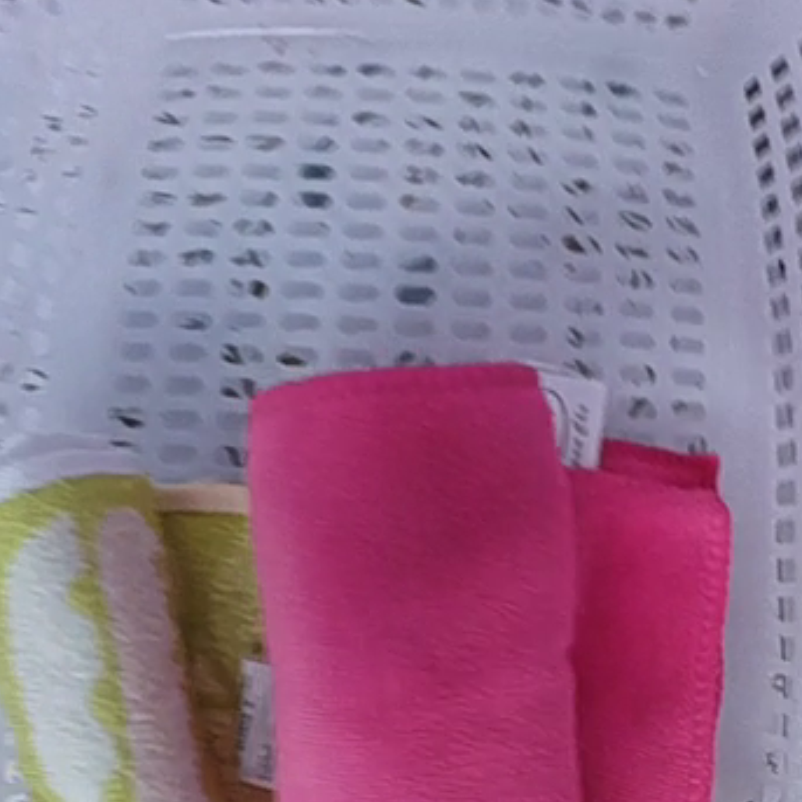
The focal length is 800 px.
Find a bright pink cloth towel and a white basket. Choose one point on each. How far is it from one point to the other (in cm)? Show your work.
Bright pink cloth towel: at (408, 489), depth ≈ 14.5 cm
White basket: at (127, 167), depth ≈ 21.8 cm
Offset across the image ≈ 12.8 cm
Depth offset = 21.8 - 14.5 = 7.3 cm
Distance = √(offset across the image² + depth offset²) = √(12.8² + 7.3²) = 14.7 cm
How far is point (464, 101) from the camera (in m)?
0.23
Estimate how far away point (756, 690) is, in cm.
19.9
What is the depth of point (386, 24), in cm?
22.6
